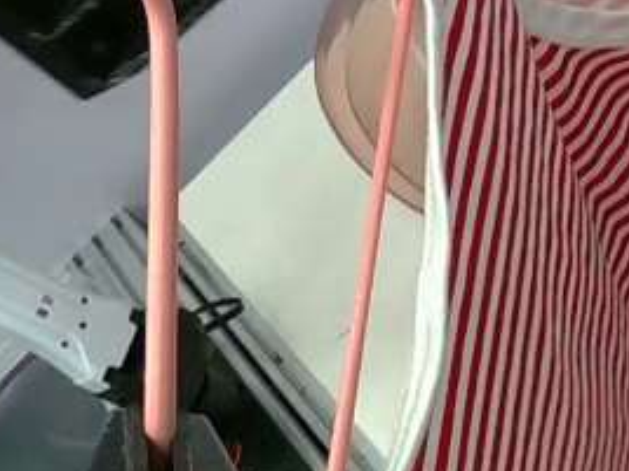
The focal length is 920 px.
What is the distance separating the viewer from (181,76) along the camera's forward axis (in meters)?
0.936

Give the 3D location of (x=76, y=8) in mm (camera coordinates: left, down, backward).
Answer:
(63, -60, -240)

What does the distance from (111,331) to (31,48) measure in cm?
41.7

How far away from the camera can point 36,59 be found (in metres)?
0.246

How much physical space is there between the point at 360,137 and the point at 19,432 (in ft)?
1.488

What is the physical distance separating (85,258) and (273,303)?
25.9cm

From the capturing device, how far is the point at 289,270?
2.677 ft

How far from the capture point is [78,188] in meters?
0.935

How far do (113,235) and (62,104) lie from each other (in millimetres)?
153

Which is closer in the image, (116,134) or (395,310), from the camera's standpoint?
(395,310)

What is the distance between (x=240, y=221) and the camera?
0.880m

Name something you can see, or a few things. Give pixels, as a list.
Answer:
- pink hanger (165, 205)

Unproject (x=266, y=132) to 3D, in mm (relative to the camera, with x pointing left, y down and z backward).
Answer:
(51, -102, -931)

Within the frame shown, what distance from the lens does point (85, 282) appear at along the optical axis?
939 millimetres

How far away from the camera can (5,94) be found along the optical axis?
0.842 metres

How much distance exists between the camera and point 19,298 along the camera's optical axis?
1.981ft
